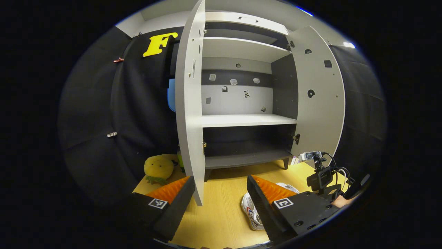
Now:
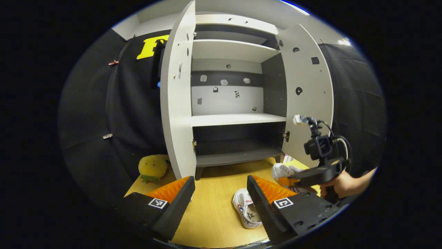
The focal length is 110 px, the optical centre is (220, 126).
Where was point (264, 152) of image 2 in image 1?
[273, 154]
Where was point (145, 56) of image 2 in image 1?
[151, 54]
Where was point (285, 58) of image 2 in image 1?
[296, 60]
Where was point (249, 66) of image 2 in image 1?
[258, 66]
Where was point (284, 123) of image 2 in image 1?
[294, 125]
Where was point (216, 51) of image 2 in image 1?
[226, 50]
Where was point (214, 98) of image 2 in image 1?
[224, 98]
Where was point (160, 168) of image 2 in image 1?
[167, 169]
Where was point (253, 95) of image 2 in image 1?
[263, 96]
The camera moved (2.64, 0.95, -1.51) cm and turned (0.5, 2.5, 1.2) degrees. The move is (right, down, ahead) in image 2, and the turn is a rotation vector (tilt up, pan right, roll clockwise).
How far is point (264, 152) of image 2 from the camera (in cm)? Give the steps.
Same point in image 1: (273, 154)
Lens distortion: too large to triangulate
Depth by eye ~ 52.4 cm
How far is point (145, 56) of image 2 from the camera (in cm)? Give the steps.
Same point in image 1: (151, 54)
Lens distortion: too large to triangulate
Depth by eye ~ 56.9 cm
